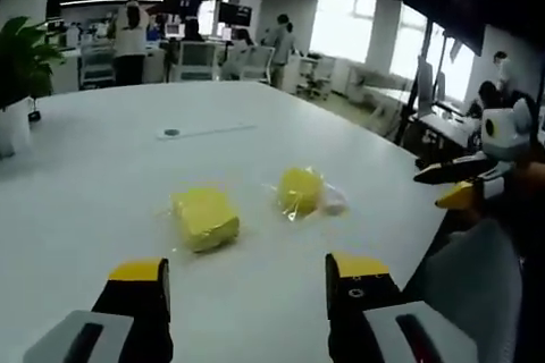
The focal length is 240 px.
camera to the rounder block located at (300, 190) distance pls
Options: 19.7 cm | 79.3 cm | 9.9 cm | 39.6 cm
39.6 cm

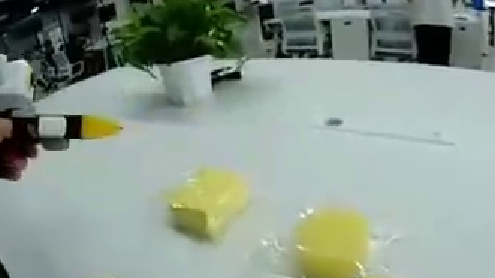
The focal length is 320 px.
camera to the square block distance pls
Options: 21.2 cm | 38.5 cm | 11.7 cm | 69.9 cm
38.5 cm

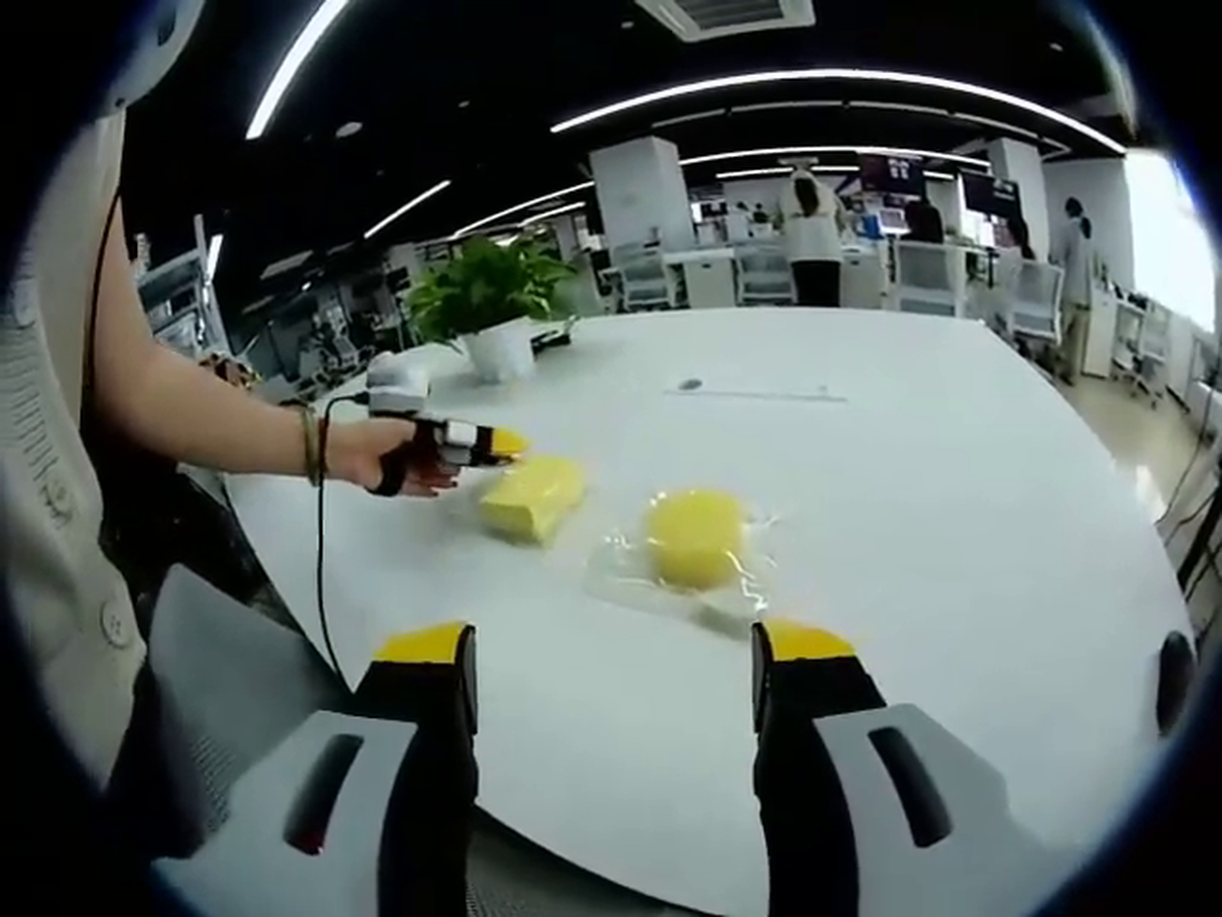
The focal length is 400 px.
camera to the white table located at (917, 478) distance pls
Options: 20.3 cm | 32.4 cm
32.4 cm

